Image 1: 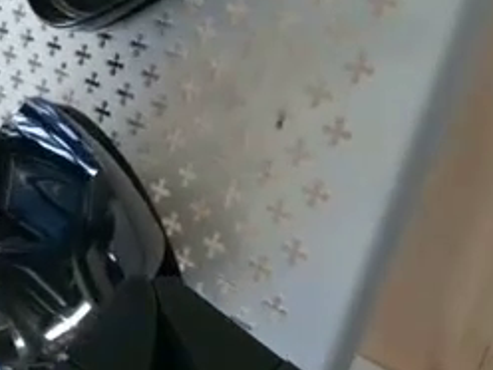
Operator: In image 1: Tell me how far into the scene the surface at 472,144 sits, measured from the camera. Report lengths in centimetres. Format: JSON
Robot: {"estimate_cm": 30.2}
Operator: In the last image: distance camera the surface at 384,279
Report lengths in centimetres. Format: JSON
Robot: {"estimate_cm": 17.0}
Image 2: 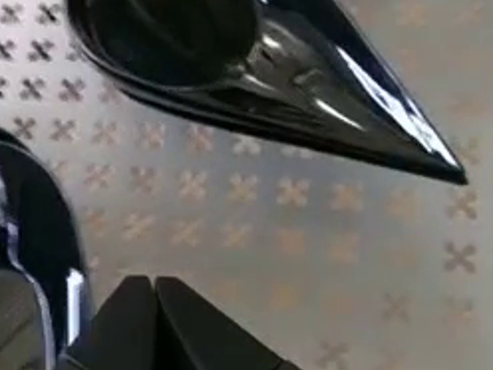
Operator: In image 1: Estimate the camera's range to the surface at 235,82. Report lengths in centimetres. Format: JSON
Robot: {"estimate_cm": 18.1}
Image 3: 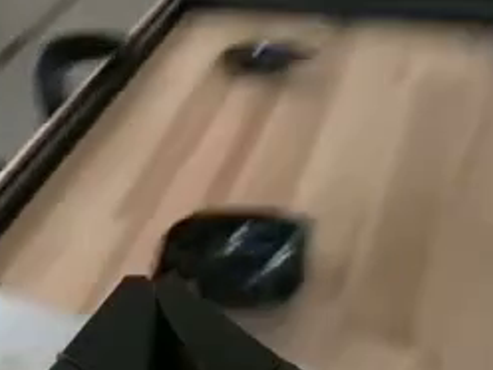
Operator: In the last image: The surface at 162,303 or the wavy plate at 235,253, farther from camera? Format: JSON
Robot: {"estimate": "wavy plate at 235,253"}
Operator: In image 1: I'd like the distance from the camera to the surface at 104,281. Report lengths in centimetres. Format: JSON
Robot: {"estimate_cm": 15.1}
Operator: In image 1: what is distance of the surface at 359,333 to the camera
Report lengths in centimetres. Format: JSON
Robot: {"estimate_cm": 17.1}
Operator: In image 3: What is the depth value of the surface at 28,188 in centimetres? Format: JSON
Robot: {"estimate_cm": 47.4}
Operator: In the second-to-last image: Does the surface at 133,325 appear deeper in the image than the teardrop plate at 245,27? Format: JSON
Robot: {"estimate": false}
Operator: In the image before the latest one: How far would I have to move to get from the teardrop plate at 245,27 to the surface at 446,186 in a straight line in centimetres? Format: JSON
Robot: {"estimate_cm": 5.3}
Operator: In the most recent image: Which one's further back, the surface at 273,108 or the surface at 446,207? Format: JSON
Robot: {"estimate": "surface at 273,108"}
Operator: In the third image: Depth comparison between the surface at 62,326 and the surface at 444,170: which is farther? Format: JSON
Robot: {"estimate": "surface at 444,170"}
